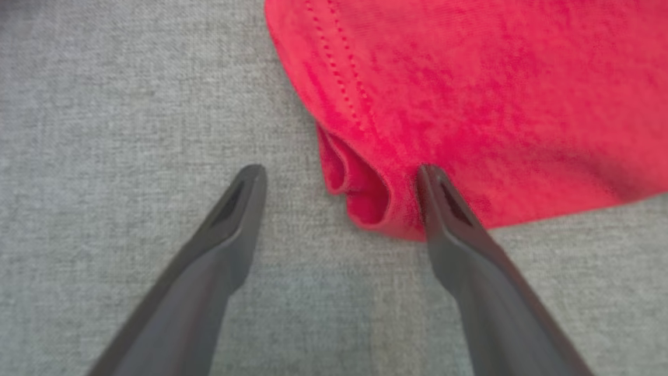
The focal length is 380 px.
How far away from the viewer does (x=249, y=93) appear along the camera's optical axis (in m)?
0.105

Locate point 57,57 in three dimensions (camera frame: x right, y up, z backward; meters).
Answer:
(-0.082, 0.039, -0.108)

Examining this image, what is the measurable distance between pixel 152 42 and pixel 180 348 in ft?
0.280

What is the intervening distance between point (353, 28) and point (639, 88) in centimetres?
7.2

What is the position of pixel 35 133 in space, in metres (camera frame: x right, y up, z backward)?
(-0.085, 0.015, -0.105)

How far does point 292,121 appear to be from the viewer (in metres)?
0.104

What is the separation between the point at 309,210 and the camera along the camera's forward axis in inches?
4.00

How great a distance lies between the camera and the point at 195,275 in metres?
0.075

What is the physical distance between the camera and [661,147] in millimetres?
93

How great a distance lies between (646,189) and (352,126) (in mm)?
77

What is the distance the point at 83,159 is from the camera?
104 millimetres

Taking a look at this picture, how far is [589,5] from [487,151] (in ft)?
0.141

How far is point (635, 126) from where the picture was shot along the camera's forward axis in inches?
3.65

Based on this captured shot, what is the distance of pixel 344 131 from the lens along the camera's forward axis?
94 millimetres

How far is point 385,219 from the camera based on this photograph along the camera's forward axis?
0.095 metres

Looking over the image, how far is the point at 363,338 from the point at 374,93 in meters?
0.062

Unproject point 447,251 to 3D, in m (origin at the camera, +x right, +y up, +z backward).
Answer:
(0.024, -0.013, -0.082)

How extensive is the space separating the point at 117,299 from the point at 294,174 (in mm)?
56
